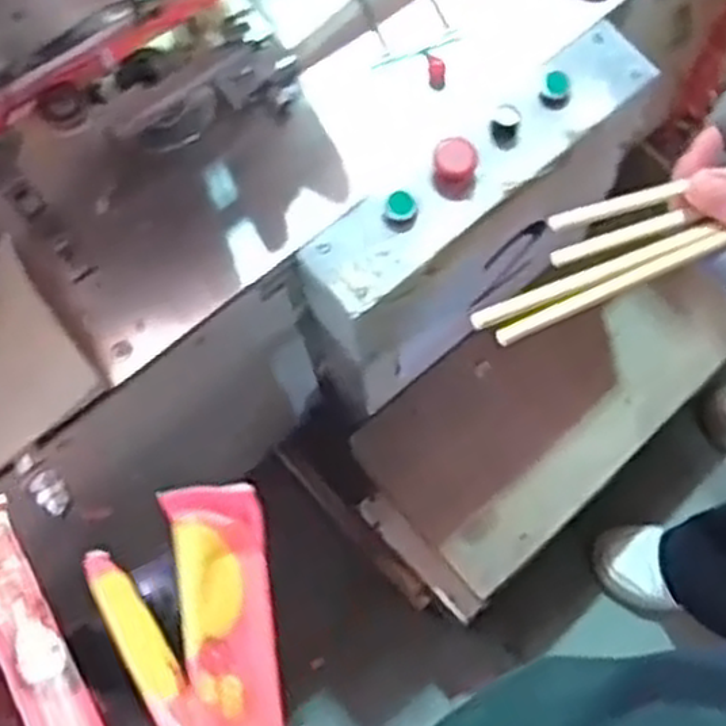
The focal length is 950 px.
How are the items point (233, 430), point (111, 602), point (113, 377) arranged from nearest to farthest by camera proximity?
1. point (111, 602)
2. point (113, 377)
3. point (233, 430)

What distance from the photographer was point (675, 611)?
4.095 ft

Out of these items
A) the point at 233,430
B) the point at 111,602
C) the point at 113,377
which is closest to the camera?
the point at 111,602

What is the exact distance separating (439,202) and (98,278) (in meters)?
0.29

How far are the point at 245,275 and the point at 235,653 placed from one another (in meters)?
0.48

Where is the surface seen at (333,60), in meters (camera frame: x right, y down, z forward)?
(-0.026, -0.271, 0.833)

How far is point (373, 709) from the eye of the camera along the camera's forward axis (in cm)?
134.6

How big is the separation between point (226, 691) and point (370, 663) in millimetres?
1049

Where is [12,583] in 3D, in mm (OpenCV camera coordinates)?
(-148, 92, 438)

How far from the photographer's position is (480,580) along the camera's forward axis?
1.10m

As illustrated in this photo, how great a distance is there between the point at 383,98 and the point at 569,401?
496 mm

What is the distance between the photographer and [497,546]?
1103mm

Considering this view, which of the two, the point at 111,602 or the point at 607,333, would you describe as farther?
the point at 607,333

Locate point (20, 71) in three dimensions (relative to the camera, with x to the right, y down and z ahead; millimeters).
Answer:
(-249, -214, 699)

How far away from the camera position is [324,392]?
1.19 meters

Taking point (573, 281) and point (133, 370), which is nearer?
point (573, 281)

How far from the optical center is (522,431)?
114.2 centimetres

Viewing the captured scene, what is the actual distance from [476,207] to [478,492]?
0.43 m

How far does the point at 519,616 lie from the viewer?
1.31 m

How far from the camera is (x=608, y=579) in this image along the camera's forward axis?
1.29 m

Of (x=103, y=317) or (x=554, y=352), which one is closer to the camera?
(x=103, y=317)

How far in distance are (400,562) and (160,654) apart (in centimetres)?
84.3

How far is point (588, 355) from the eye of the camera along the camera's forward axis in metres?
1.16
